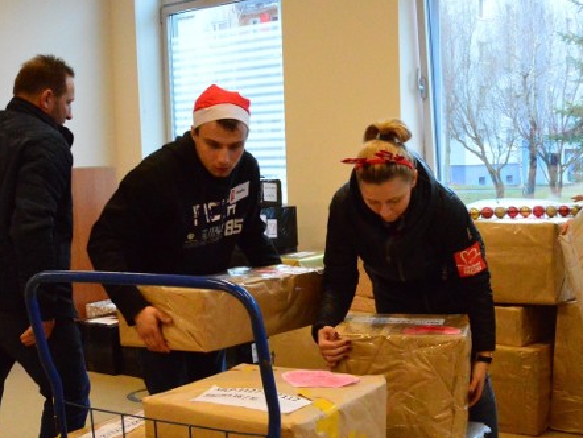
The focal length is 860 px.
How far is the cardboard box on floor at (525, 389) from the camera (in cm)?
353.3
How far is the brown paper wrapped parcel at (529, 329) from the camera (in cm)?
355.1
